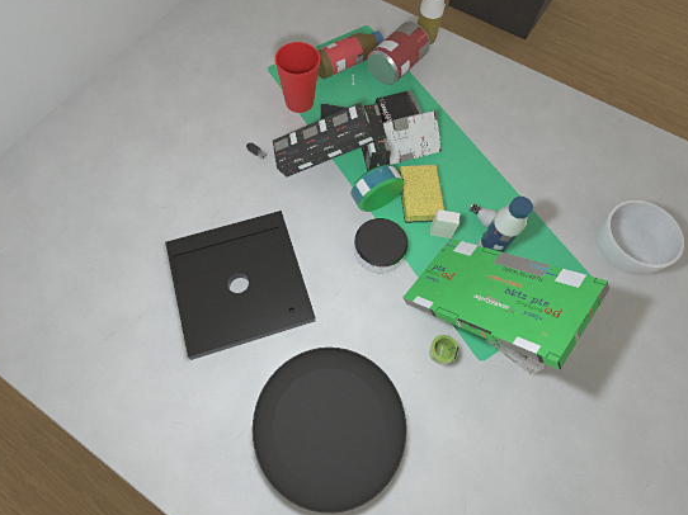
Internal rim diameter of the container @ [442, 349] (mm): 30
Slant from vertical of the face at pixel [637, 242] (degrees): 90
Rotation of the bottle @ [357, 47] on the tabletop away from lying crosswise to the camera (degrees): 33
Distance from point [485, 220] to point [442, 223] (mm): 83
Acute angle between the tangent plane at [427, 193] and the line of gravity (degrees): 90
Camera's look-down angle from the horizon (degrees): 67
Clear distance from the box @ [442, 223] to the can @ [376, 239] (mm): 48
